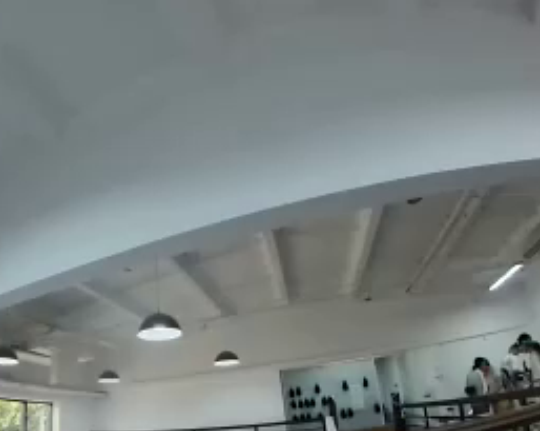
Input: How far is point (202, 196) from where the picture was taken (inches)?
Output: 77.5 in
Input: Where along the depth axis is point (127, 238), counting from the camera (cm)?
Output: 190.9 cm
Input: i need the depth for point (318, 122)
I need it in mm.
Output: 2131 mm
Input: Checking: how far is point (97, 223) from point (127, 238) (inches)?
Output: 12.7 in
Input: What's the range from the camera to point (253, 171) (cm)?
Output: 200.6 cm
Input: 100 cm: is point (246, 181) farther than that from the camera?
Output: yes
